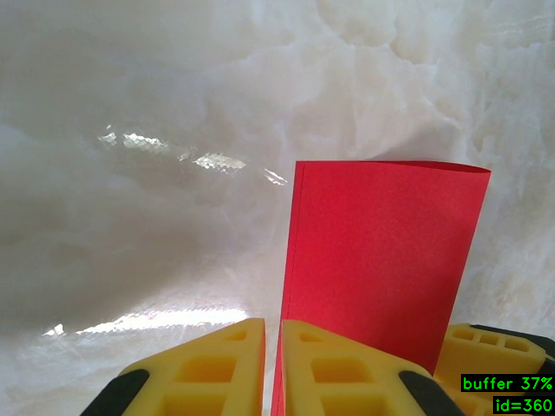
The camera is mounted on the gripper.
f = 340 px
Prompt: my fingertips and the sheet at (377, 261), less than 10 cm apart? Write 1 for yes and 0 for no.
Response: 1

